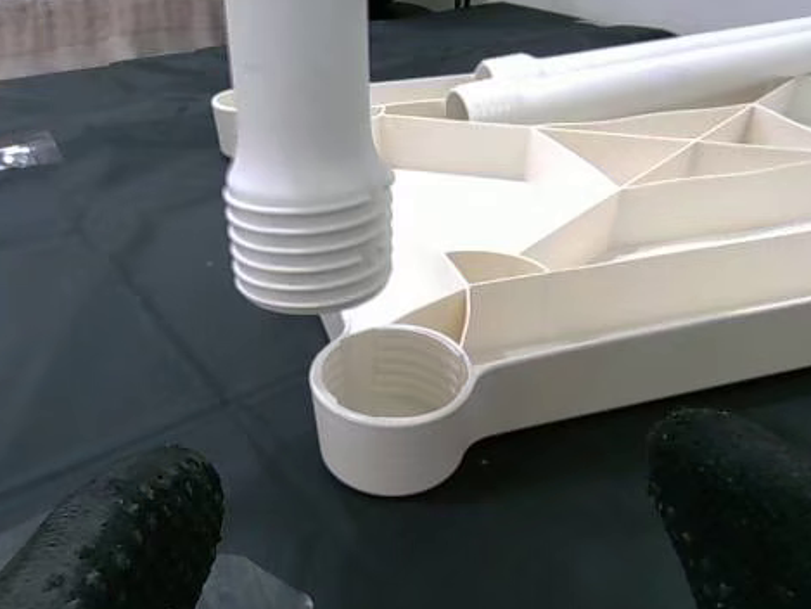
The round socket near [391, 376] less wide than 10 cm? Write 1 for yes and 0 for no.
1
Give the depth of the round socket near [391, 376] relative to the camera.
25.9 cm
